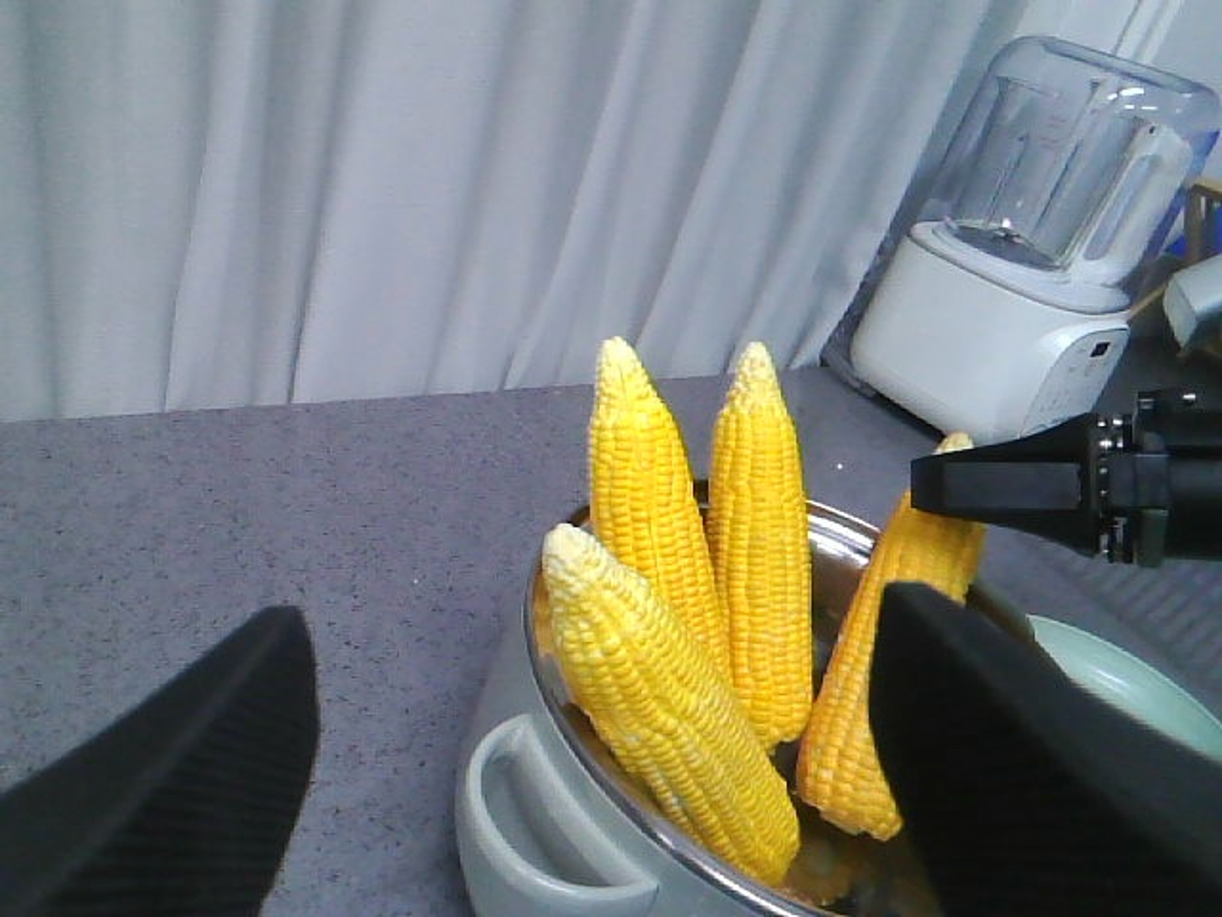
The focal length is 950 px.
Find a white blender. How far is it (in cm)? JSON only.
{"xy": [995, 325], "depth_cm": 86.6}
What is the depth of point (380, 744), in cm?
45.4
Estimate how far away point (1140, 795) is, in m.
0.072
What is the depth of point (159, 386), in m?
0.632
